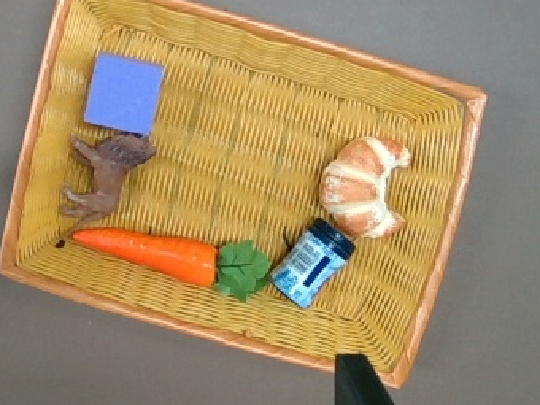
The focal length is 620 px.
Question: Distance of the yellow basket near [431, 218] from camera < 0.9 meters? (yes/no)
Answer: yes

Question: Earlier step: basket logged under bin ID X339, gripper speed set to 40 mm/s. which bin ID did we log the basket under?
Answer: The basket was logged under bin ID X339.

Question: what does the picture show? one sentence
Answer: It shows a yellow woven basket on a grey surface with a croissant, a carrot, a toy lion, a purple block and a small blue container inside.

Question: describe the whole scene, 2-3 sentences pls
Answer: A rectangular yellow woven basket sits at an angle on a plain grey surface. On its left side are a purple square block and a brown toy lion, with an orange carrot with green leaves below them. A blue container with a dark lid and a croissant are toward the right, and a dark gripper finger shows at the bottom edge.

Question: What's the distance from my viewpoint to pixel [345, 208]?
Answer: 0.578 meters.

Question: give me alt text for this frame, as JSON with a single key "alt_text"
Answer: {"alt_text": "Top-down view of a woven basket holding a purple block, a toy lion, a carrot, a small blue container and a croissant."}

